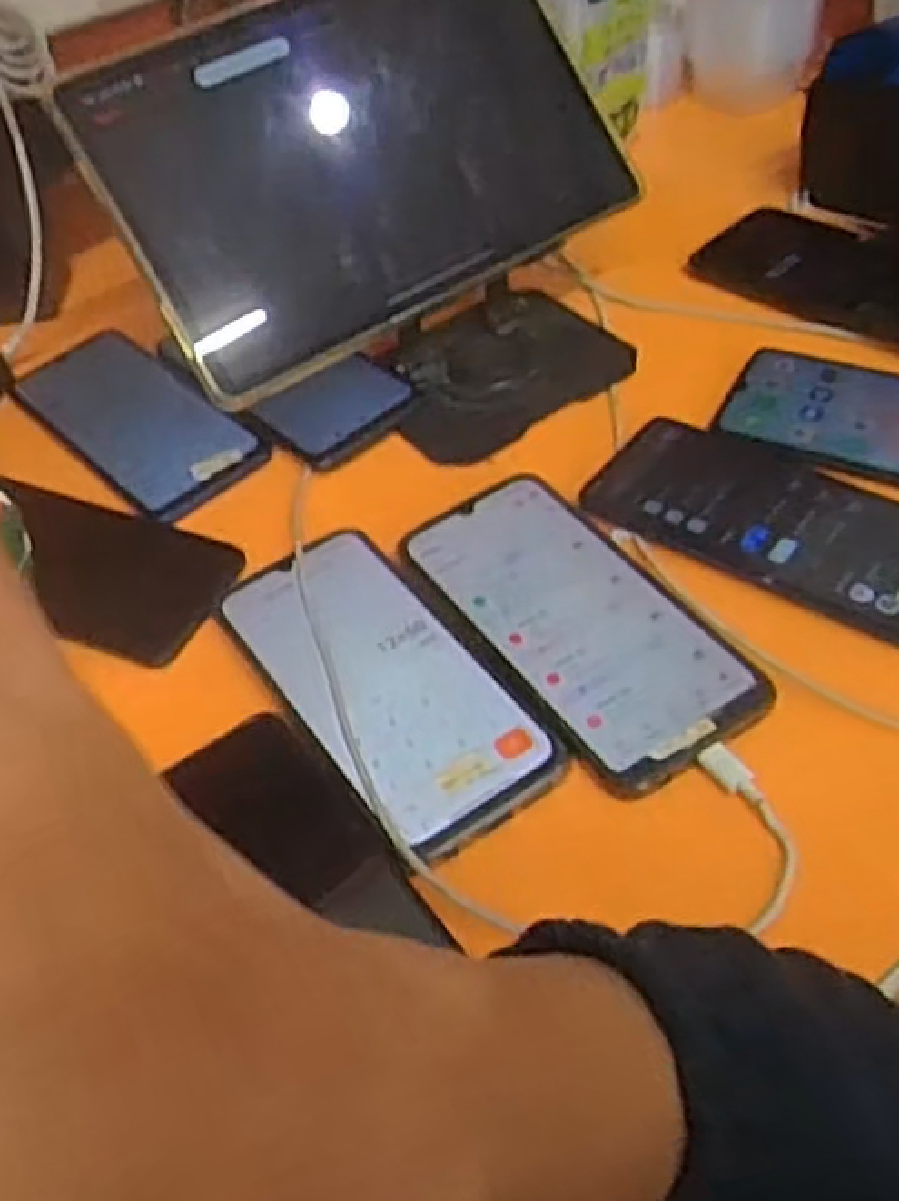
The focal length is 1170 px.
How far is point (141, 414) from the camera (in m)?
0.63
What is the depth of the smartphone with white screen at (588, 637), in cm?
49.4
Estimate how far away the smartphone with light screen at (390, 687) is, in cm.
48.6
